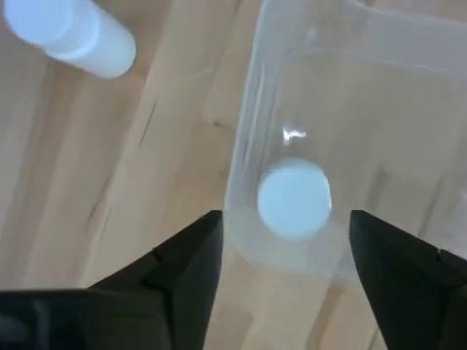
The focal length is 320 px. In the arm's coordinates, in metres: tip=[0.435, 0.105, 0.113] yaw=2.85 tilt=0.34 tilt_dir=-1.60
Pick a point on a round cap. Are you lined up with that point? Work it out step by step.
Round cap: pixel (295, 203)
Going straight down, the gripper lands at: (293, 210)
Gap right in the picture ≈ 0.001 m
Gap up in the picture ≈ 0.003 m
Picture right, in the arm's axes = (cos(yaw), sin(yaw)) = (cos(2.85), sin(2.85)) = (-0.958, 0.287)
Picture up, in the arm's axes = (-sin(yaw), cos(yaw)) = (-0.287, -0.958)
Move = gap right * picture right + gap up * picture up = 0.001 * (-0.958, 0.287) + 0.003 * (-0.287, -0.958) = (-0.002, -0.003) m
Goal = tip + move = (0.435, 0.105) + (-0.002, -0.003) = (0.433, 0.102) m
Distance to move = sqrt((-0.002)^2 + (-0.003)^2) = 0.004 m
Lined up (within 0.02 m)? 0.004 < 0.02, so yes
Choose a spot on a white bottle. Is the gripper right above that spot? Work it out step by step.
White bottle: pixel (67, 27)
Going straight down, the gripper lands at: (293, 210)
Gap right in the picture ≈ -0.115 m
Gap up in the picture ≈ 0.092 m
Picture right, in the arm's axes = (cos(yaw), sin(yaw)) = (cos(2.85), sin(2.85)) = (-0.958, 0.287)
Picture up, in the arm's axes = (-sin(yaw), cos(yaw)) = (-0.287, -0.958)
Move = gap right * picture right + gap up * picture up = -0.115 * (-0.958, 0.287) + 0.092 * (-0.287, -0.958) = (0.084, -0.121) m
Goal = tip + move = (0.435, 0.105) + (0.084, -0.121) = (0.519, -0.016) m
Distance to move = sqrt(0.084^2 + (-0.121)^2) = 0.147 m
Lined up (within 0.02 m)? 0.147 >= 0.02, so no
